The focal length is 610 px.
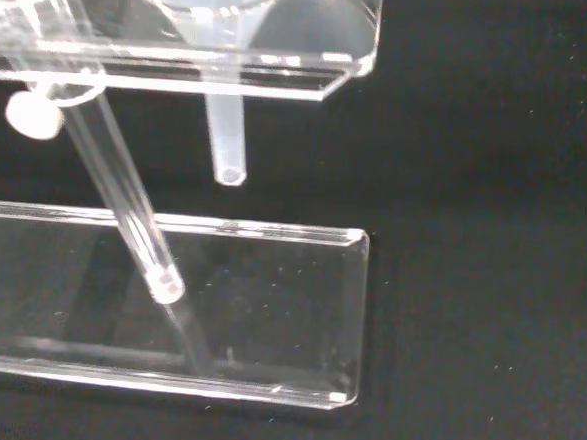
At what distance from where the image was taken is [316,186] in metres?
0.355

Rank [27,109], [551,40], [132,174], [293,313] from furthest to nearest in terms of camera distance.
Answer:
[551,40] → [293,313] → [132,174] → [27,109]

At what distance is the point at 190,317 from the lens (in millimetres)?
306

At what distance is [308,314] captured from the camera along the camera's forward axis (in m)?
0.303

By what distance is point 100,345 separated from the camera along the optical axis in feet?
0.983

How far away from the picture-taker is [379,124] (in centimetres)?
38.3

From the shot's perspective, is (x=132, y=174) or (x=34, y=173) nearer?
(x=132, y=174)

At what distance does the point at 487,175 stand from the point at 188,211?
6.81 inches

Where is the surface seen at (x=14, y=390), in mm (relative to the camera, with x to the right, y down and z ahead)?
(-130, 80, 290)

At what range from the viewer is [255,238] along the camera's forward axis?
33.2 cm

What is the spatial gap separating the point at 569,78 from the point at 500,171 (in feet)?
0.324

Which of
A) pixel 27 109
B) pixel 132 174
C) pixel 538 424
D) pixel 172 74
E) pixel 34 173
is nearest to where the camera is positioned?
pixel 172 74

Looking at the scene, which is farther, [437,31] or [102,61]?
[437,31]

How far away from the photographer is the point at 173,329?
0.302 meters

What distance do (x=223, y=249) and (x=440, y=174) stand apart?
5.23 inches

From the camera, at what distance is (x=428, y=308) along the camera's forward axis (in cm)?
30.3

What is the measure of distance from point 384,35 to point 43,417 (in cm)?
32.5

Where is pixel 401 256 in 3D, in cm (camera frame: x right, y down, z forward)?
(5.7, 1.9, 32.2)

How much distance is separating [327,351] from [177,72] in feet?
0.604

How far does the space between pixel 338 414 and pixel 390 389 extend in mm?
26

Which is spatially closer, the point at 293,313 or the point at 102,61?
the point at 102,61

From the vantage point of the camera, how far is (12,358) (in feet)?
0.980

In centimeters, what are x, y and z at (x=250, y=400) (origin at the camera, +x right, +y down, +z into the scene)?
(-2.0, 8.2, 27.9)
